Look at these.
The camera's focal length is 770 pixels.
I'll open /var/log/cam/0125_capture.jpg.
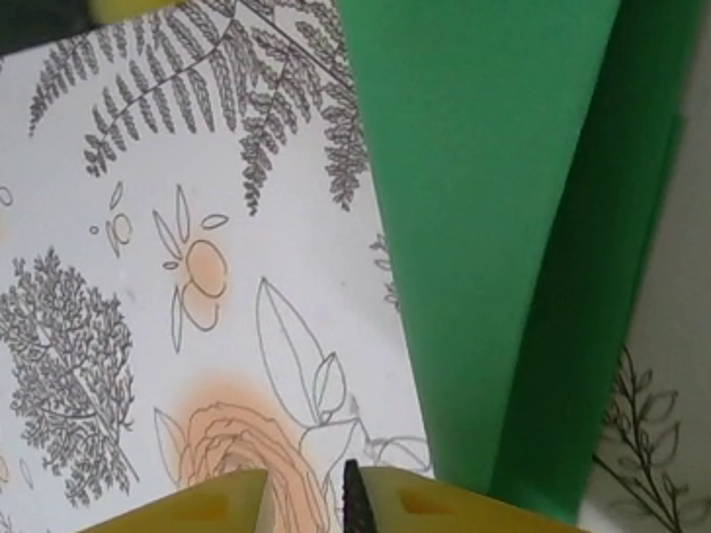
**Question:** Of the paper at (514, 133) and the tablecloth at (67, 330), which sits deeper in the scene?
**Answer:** The tablecloth.

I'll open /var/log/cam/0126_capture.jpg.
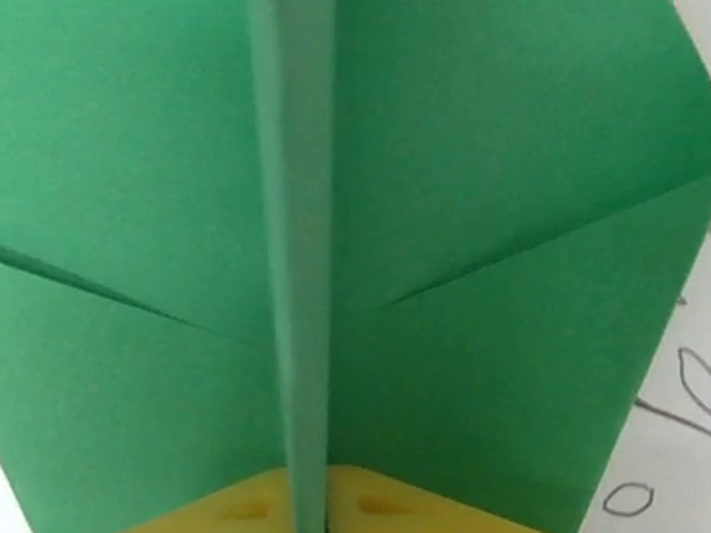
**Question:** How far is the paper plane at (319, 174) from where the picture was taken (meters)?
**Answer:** 0.091 m.

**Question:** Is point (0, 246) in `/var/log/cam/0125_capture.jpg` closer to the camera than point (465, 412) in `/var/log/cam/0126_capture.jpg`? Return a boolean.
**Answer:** False

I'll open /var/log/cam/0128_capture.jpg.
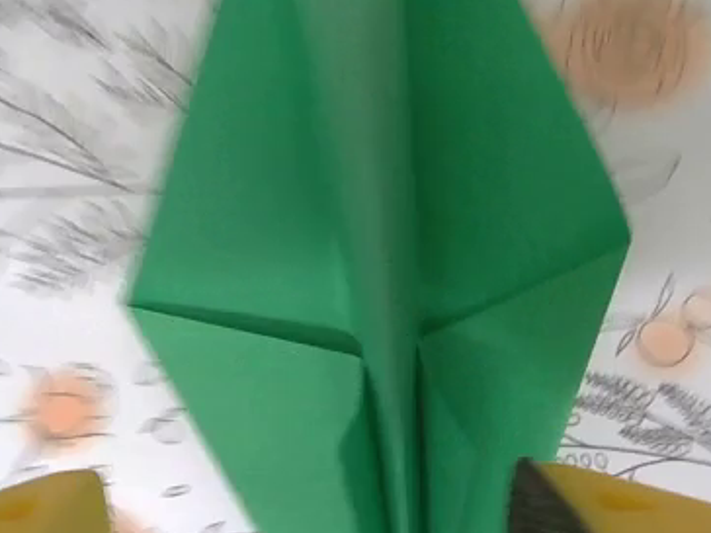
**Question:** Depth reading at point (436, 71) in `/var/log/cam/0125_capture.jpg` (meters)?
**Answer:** 0.092 m.

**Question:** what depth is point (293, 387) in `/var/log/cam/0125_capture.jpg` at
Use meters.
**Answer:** 0.130 m.

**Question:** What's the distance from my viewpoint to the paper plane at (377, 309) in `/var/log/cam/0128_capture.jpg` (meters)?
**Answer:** 0.145 m.

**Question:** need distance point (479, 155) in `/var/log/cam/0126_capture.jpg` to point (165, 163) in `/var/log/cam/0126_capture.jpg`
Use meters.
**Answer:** 0.038 m.

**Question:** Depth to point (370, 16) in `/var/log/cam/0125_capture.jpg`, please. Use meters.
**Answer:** 0.095 m.

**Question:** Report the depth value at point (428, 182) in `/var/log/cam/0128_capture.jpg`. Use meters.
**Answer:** 0.160 m.

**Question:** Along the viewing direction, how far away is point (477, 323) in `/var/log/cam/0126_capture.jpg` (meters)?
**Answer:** 0.094 m.

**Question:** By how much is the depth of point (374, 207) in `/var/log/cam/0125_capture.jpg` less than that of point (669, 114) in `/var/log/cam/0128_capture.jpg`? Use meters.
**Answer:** 0.065 m.

